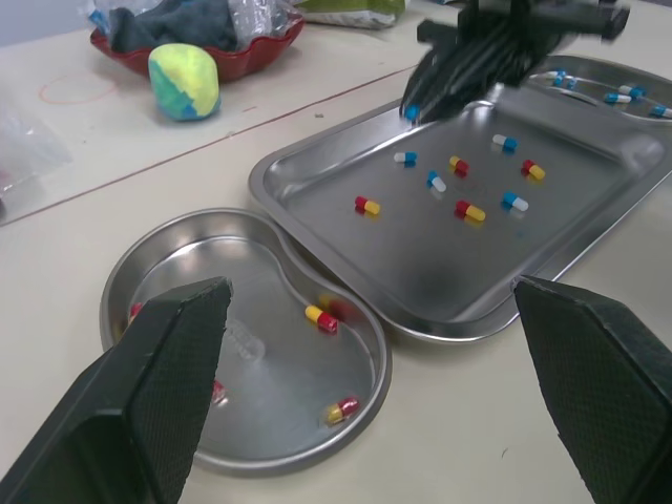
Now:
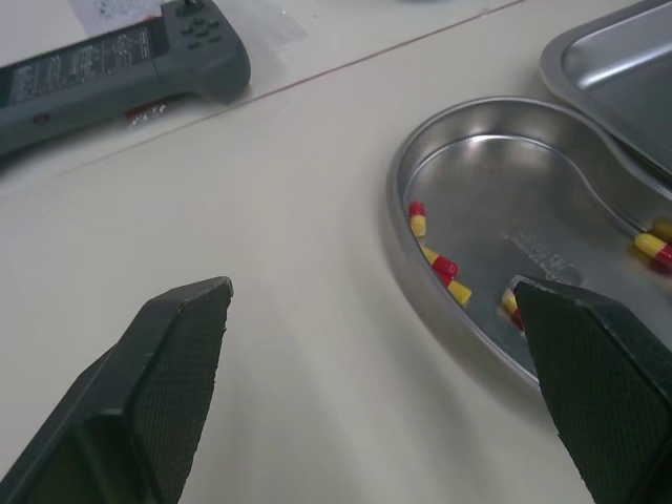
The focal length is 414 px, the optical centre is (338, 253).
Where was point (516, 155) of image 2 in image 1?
[231, 252]
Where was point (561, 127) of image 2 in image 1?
[260, 229]
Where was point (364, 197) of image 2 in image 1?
[96, 306]
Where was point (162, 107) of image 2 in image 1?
out of view
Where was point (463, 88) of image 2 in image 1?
[199, 200]
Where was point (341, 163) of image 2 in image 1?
[81, 276]
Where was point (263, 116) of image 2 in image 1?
[12, 238]
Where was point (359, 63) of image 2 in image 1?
[116, 183]
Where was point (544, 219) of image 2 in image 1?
[245, 303]
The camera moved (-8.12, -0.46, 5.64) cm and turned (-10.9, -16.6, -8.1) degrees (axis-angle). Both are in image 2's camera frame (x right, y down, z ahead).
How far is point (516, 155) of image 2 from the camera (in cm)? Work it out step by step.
Same point in image 1: (231, 252)
Lens distortion: small
Without the rotation = (231, 252) rotated by (10.9, 16.6, 8.1) degrees = (359, 167)
Parallax in x = 359 - 516 = -157 px
Pixels from centre = 359 - 338 = 21 px
Depth = (focal length * move right - pixels from centre * move ahead) / parallax = (414 * (-8.12) - 21 * 5.64) / (-157) = (-3361.68 - 118.44) / (-157) = -3480.12 / (-157) = 22.2 cm
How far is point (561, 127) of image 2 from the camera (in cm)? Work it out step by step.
Same point in image 1: (260, 229)
Lens distortion: small
Without the rotation = (260, 229) rotated by (10.9, 16.6, 8.1) degrees = (390, 146)
Parallax in x = 390 - 561 = -171 px
Pixels from centre = 390 - 338 = 52 px
Depth = (focal length * move right - pixels from centre * move ahead) / parallax = (414 * (-8.12) - 52 * 5.64) / (-171) = (-3361.68 - 293.28) / (-171) = -3654.96 / (-171) = 21.4 cm
